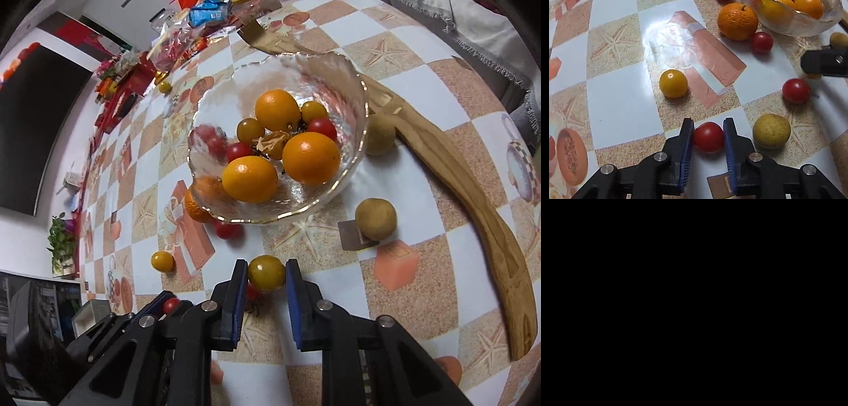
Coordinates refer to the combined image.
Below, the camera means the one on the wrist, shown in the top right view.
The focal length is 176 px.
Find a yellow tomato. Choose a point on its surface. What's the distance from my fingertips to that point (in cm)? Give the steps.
Where the fingertips would meet: pixel (708, 123), depth ≈ 13.1 cm
Yellow tomato: pixel (673, 83), depth ≈ 12.6 cm
Forward = object depth - fingertip depth = 12.6 - 13.1 = -0.5 cm
Right of the fingertips ≈ -2.5 cm
Down from the fingertips ≈ -3.1 cm
Distance = √(forward² + right² + down²) = √((-0.5)² + (-2.5)² + (-3.1)²) = 4.0 cm
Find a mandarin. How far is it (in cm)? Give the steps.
Position in the image: (737, 22)
Edge pixels: (717, 17), (758, 25)
Size in pixels = √((758 - 717)² + (25 - 17)²) = 42 px
True size ≈ 3.7 cm
Depth = focal length × true size / size in pixels = 176 × 3.7 / 42 = 15.5 cm
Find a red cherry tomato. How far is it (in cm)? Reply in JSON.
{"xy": [708, 137], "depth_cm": 11.0}
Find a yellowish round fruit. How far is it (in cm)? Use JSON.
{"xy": [770, 131], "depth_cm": 10.8}
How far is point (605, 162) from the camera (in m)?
0.111
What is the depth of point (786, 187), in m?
0.063
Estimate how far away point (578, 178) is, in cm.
10.1
